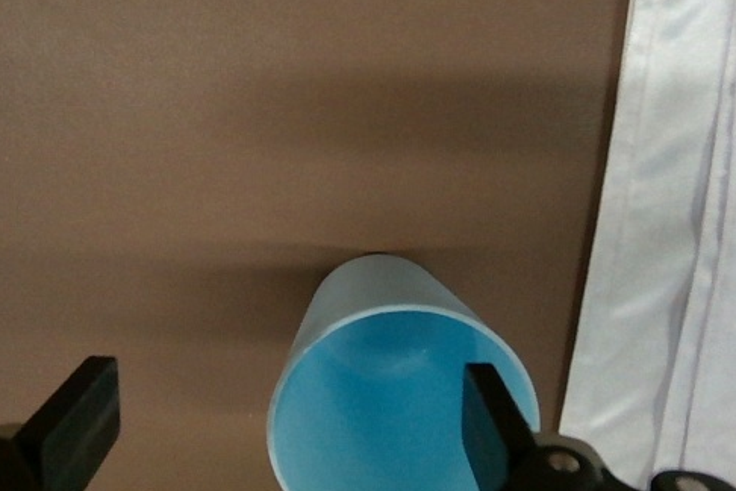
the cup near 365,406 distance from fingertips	3.0 inches
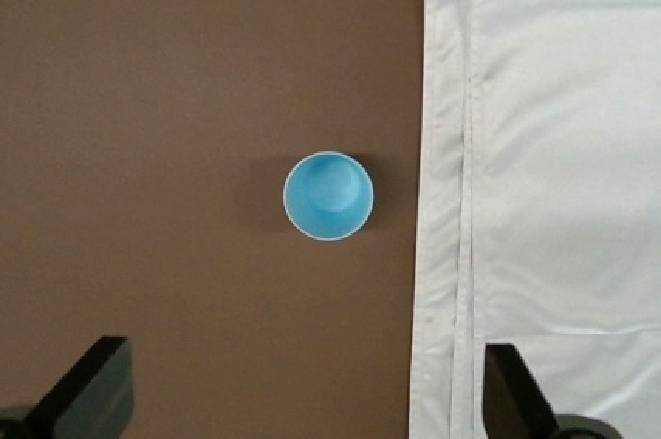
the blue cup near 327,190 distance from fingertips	17.0 inches
